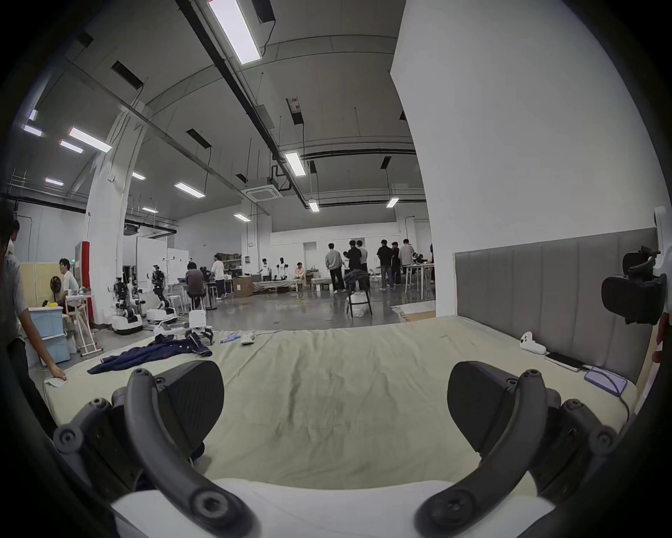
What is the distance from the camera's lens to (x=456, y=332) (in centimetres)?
78.4

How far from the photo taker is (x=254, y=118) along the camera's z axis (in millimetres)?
2771

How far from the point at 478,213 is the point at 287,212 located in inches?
313.66

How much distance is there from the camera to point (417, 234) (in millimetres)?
7489

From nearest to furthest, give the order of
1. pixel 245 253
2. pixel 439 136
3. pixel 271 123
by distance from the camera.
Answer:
pixel 439 136 → pixel 271 123 → pixel 245 253

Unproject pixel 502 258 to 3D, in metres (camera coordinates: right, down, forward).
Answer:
(0.714, -0.050, 0.663)

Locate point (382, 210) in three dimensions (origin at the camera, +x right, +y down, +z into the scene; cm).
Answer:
(191.1, -249.2, 794.6)

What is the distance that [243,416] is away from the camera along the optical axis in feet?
1.192

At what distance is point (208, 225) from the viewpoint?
787.4 centimetres

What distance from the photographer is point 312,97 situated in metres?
3.991

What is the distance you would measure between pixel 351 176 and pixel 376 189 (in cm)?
128.5

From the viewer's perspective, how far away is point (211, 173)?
513.4cm

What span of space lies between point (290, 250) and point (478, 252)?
7.417 m

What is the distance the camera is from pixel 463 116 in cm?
75.0

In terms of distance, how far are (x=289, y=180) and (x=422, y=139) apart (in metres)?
4.929

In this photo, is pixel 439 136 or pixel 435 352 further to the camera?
pixel 439 136

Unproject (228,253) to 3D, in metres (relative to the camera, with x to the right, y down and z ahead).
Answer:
(-4.597, -0.718, 7.671)

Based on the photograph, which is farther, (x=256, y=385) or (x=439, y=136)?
(x=439, y=136)

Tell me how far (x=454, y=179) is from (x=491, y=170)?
0.384 meters

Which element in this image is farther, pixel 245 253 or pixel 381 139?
pixel 245 253

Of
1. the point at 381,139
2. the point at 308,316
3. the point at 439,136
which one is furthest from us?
the point at 381,139

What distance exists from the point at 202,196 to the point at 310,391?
6.814 metres

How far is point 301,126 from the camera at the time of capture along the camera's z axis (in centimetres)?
504.5
